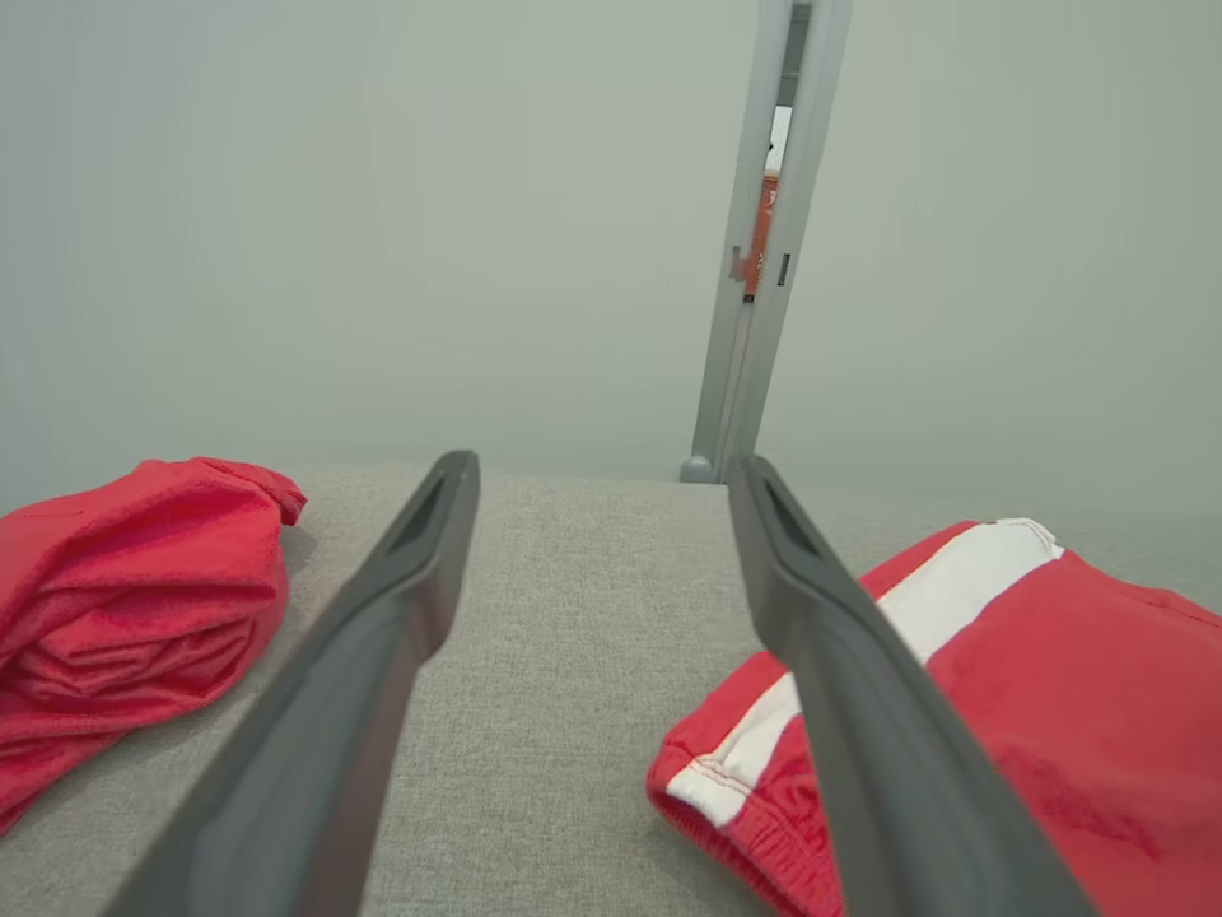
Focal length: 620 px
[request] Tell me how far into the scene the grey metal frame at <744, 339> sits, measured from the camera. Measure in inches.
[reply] approx. 28.3 inches
